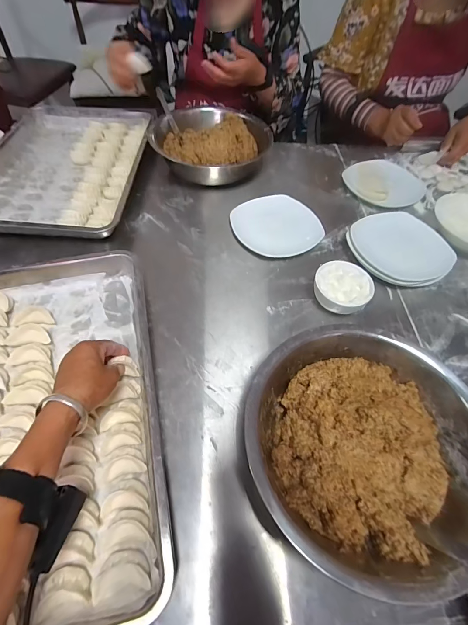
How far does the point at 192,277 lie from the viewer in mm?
602

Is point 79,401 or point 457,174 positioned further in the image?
point 457,174

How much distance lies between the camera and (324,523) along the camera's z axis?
350 millimetres

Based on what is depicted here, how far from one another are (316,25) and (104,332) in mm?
2080

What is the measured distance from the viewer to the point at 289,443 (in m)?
0.402

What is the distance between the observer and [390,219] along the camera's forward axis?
2.146ft

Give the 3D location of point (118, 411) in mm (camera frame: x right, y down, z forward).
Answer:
(-153, 132, 422)

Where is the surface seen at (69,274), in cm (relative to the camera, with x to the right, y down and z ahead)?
(-29.2, -6.8, 56.2)

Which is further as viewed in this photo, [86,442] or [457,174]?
[457,174]

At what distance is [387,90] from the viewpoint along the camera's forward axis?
0.948m

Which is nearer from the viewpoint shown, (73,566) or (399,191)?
(73,566)

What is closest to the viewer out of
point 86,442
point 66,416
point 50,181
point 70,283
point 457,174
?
point 66,416

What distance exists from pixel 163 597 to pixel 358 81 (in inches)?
49.19

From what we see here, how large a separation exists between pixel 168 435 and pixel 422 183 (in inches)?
33.70

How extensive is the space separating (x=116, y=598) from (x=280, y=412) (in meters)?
0.269

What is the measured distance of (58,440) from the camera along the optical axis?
1.008 ft

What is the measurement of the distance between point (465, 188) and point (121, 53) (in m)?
0.886

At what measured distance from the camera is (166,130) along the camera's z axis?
798 millimetres

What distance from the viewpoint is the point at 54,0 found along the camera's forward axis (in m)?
1.632

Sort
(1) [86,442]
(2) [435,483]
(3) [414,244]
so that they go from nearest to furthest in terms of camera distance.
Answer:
(2) [435,483] → (1) [86,442] → (3) [414,244]

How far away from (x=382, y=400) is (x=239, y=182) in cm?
65.4

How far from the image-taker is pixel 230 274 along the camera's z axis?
0.608 meters

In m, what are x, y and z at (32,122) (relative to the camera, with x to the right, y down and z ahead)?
(-0.557, -0.526, 0.877)
